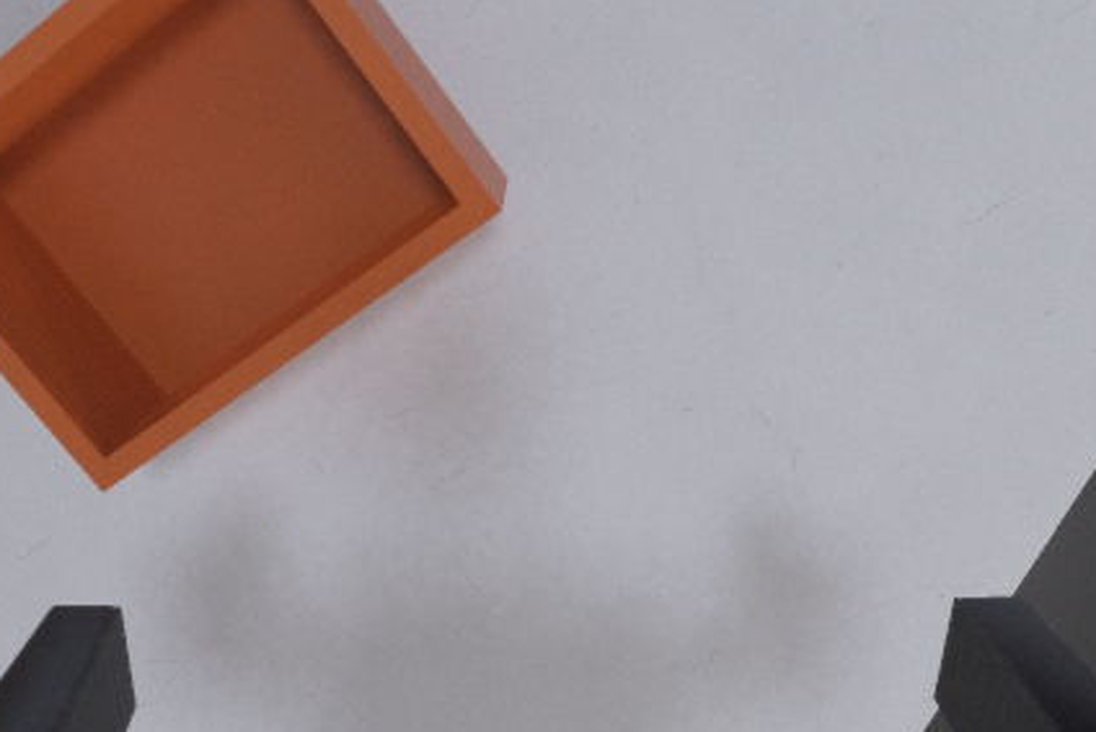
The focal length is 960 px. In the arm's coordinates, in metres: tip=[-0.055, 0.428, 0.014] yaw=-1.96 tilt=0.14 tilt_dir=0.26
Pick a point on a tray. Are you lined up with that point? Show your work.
Tray: at (184, 174)
Going straight down, the gripper lands at: (538, 372)
Offset right in the image ≈ -0.080 m
Offset up in the image ≈ 0.046 m
Image right, in the arm's axes = (cos(yaw), sin(yaw)) = (cos(-1.96), sin(-1.96)) = (-0.379, -0.925)
Image up, in the arm's axes = (-sin(yaw), cos(yaw)) = (0.925, -0.379)
Move = offset right × image right + offset up × image up = -0.080 × (-0.379, -0.925) + 0.046 × (0.925, -0.379) = (0.073, 0.057) m
Target = tip + move = (-0.055, 0.428) + (0.073, 0.057) = (0.018, 0.485) m
Distance to move = √(0.073² + 0.057²) = 0.093 m
Lined up (within 0.02 m)? 0.093 ≥ 0.02, so no
